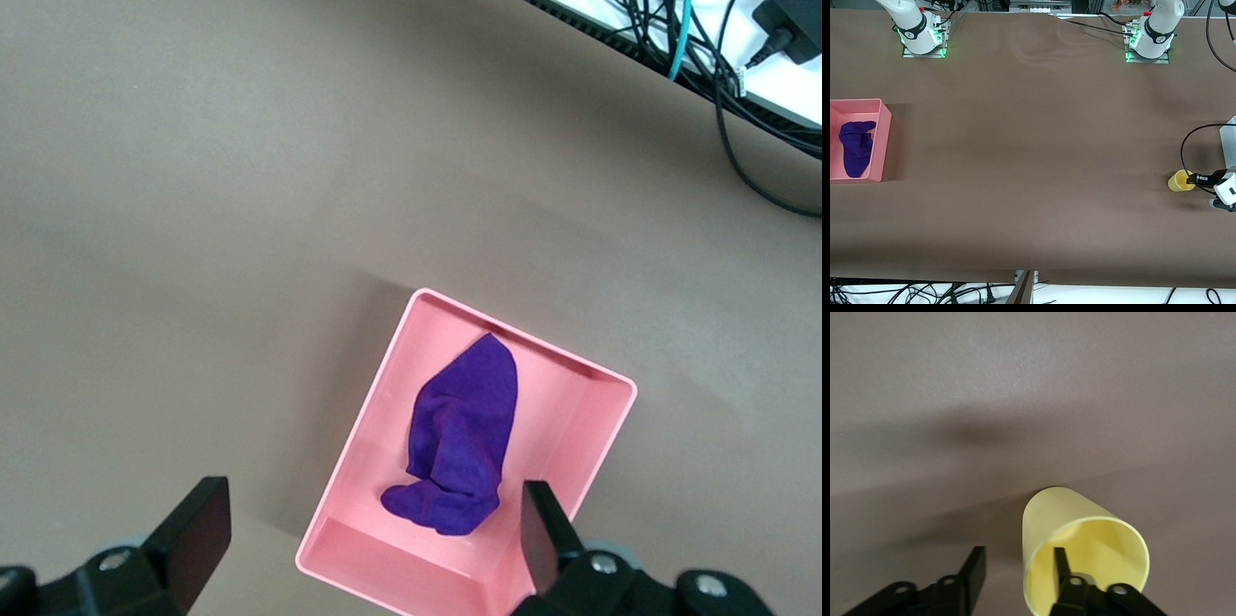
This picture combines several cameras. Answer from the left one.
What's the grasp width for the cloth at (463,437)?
11.6 centimeters
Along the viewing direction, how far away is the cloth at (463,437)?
55.2 centimeters
